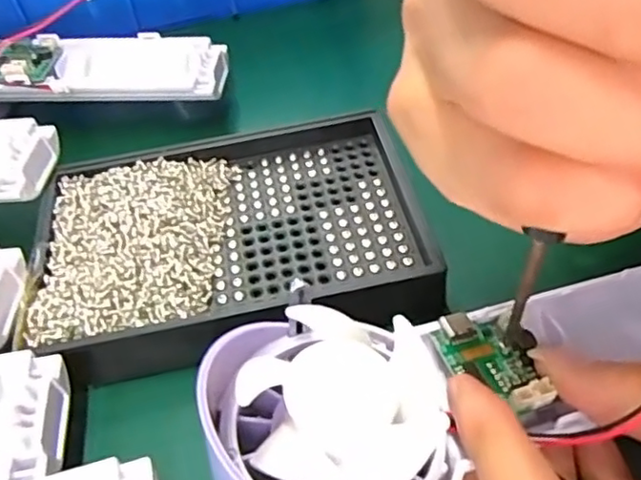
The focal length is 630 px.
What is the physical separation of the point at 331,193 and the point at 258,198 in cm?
2.8

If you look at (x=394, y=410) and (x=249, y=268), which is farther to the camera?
(x=249, y=268)

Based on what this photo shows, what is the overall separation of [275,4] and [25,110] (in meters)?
0.15

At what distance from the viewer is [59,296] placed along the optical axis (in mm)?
209

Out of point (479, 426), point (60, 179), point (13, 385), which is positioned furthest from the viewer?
point (60, 179)

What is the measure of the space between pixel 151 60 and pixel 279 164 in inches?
3.81

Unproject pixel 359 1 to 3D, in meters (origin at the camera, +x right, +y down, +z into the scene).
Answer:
(0.022, -0.139, 0.363)

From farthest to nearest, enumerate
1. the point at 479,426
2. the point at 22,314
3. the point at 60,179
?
the point at 60,179 > the point at 22,314 > the point at 479,426

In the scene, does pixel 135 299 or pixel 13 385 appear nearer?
pixel 13 385

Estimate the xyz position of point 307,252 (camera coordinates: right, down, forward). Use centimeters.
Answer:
(-0.5, 0.4, 22.4)

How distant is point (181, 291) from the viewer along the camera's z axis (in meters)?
0.21

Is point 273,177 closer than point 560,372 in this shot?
No

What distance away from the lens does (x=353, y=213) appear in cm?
23.4

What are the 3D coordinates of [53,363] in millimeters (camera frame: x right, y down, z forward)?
(-80, 37, 187)

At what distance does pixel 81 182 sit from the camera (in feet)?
0.79

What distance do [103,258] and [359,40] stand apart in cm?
19.3

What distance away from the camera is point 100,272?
0.21 metres

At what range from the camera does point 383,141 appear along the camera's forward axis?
0.850ft

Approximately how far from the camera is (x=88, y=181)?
0.794 feet

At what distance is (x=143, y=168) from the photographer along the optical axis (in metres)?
0.25

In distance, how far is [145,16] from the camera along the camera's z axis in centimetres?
34.4

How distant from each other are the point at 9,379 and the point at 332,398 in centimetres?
10.1

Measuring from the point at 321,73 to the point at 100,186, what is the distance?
0.453 ft
